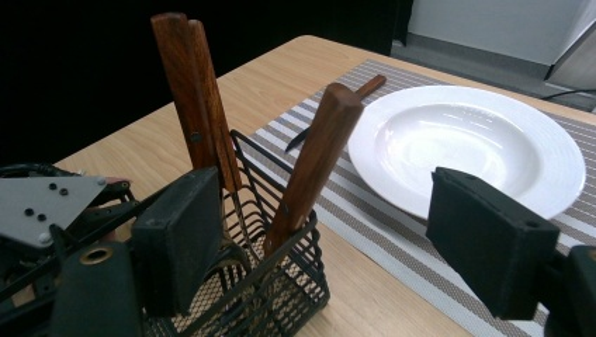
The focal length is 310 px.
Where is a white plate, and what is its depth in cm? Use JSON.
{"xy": [458, 128], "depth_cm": 35.5}
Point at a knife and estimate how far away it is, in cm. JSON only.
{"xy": [377, 80], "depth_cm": 45.2}
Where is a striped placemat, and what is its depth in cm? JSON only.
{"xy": [384, 232], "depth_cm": 28.3}
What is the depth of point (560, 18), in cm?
134.3
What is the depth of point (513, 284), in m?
0.07
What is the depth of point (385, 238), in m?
0.28
